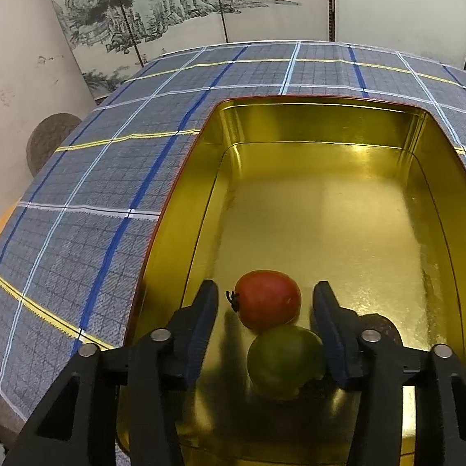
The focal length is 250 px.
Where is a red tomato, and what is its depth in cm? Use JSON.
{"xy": [266, 299], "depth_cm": 11.5}
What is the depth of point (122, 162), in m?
0.241
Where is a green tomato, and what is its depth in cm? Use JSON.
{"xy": [284, 357], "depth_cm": 9.4}
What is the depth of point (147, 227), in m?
0.185
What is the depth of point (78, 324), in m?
0.140
